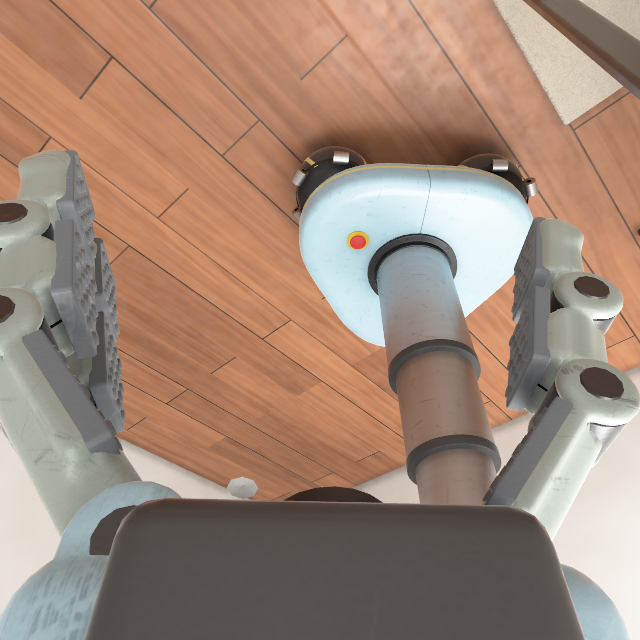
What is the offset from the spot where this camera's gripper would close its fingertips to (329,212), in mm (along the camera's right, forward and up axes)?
(21, 886, 193)

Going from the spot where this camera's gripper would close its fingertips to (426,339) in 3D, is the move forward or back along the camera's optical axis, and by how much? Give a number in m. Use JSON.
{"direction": "forward", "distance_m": 0.730}

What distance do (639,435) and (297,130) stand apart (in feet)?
4.681

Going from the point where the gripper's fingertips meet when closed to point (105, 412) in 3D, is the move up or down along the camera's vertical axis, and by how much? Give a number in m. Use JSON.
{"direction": "down", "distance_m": 0.045}

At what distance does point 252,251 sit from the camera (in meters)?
1.415

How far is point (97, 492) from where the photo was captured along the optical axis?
6.7 cm

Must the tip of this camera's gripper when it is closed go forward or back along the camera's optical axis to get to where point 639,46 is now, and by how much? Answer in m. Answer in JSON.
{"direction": "forward", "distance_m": 0.390}

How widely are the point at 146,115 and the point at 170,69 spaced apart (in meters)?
0.123

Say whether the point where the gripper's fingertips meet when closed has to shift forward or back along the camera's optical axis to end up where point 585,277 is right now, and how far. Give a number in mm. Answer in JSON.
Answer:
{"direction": "back", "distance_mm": 25}

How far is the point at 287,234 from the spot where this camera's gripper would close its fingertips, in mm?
1252

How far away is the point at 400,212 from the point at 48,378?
100.1 cm

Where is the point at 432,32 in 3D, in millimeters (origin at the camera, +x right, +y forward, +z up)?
(229, 1034, 584)

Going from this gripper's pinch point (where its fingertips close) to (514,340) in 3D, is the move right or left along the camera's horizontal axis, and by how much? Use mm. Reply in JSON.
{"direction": "right", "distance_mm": 49}

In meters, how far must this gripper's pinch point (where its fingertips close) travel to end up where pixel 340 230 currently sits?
0.930

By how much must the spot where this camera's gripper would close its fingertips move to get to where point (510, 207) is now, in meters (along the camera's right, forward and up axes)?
(0.385, 0.880, 0.202)

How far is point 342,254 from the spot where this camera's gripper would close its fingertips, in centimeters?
96.6

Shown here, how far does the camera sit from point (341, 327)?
1624mm

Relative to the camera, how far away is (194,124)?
116.5 centimetres

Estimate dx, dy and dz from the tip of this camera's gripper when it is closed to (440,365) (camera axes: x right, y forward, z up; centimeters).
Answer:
(20.1, 69.8, -9.9)

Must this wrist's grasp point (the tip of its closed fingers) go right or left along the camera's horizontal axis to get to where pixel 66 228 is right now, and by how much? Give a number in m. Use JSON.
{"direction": "left", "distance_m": 0.049}
